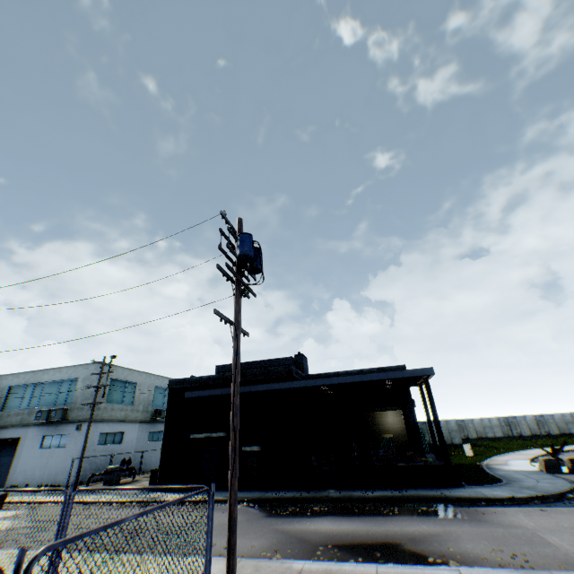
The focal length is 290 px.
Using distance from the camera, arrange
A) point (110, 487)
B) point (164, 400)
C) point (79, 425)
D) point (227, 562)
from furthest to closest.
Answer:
1. point (164, 400)
2. point (79, 425)
3. point (110, 487)
4. point (227, 562)

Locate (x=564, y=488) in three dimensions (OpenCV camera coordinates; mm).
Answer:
(13095, 9498, 13539)

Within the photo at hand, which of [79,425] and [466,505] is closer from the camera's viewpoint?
[466,505]

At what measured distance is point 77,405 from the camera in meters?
26.1

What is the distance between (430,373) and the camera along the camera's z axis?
16.4 metres

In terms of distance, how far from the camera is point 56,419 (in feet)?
82.8

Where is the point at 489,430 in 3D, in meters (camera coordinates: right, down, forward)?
(31.62, 22.51, 44.88)

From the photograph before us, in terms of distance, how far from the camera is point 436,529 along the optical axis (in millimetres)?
9906

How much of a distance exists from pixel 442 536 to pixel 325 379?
30.3 feet

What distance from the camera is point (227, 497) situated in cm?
1603

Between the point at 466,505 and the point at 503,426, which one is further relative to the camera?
the point at 503,426

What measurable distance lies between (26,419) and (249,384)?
2352 cm

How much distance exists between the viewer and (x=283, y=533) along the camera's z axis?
10.5 m

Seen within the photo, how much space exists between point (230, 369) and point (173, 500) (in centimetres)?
2056

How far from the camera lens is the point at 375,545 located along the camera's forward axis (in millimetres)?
8875

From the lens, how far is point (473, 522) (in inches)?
409

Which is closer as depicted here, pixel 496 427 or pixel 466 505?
pixel 466 505

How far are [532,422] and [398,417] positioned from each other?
32.9 metres

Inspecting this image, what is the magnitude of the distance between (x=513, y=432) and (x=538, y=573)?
1979 inches

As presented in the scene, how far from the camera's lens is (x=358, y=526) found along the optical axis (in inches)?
423

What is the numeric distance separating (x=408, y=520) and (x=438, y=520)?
1.06 m

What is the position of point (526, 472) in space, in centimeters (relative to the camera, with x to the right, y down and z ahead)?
(1506, 1167, 1808)

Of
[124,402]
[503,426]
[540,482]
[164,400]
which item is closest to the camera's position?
[540,482]
